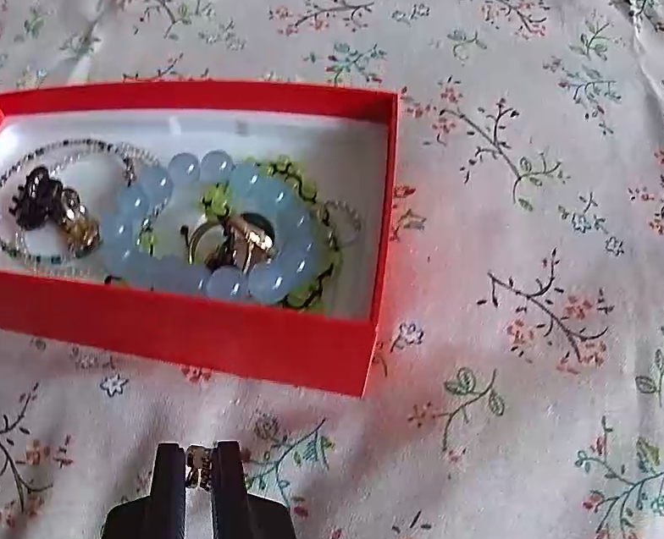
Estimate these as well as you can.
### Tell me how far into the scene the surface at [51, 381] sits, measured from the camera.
about 17.6 cm

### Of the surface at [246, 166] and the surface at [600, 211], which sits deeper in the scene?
the surface at [600, 211]

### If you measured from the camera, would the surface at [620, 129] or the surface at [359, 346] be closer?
the surface at [359, 346]

